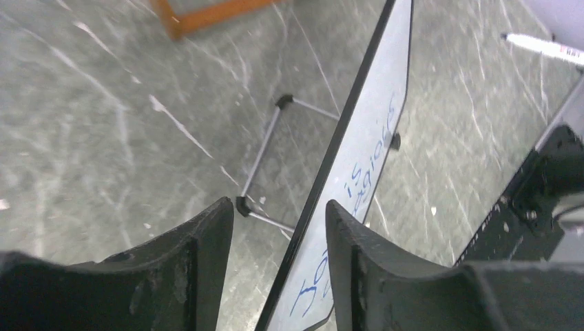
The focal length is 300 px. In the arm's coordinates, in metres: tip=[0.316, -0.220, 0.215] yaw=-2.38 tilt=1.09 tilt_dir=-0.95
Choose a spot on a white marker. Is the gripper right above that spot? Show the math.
White marker: pixel (552, 49)
Where the gripper would land: (239, 213)
Offset right in the image ≈ 0.218 m
Offset up in the image ≈ 0.125 m
Image right, in the arm's axes = (cos(yaw), sin(yaw)) = (cos(-2.38), sin(-2.38)) = (-0.724, -0.690)
Image up, in the arm's axes = (-sin(yaw), cos(yaw)) = (0.690, -0.724)
Move = offset right · image right + offset up · image up = 0.218 · (-0.724, -0.690) + 0.125 · (0.690, -0.724) = (-0.072, -0.241) m
Target = tip + move = (0.316, -0.220) + (-0.072, -0.241) = (0.244, -0.461) m
Distance to move = √((-0.072)² + (-0.241)²) = 0.252 m
Lined up (within 0.02 m)? 0.252 ≥ 0.02, so no
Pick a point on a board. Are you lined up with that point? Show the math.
Board: pixel (299, 303)
Where the gripper would land: (239, 213)
Offset right in the image ≈ 0.029 m
Offset up in the image ≈ -0.064 m
Image right, in the arm's axes = (cos(yaw), sin(yaw)) = (cos(-2.38), sin(-2.38)) = (-0.724, -0.690)
Image up, in the arm's axes = (-sin(yaw), cos(yaw)) = (0.690, -0.724)
Move = offset right · image right + offset up · image up = 0.029 · (-0.724, -0.690) + (-0.064) · (0.690, -0.724) = (-0.065, 0.026) m
Target = tip + move = (0.316, -0.220) + (-0.065, 0.026) = (0.251, -0.194) m
Distance to move = √((-0.065)² + 0.026²) = 0.070 m
Lined up (within 0.02 m)? 0.070 ≥ 0.02, so no
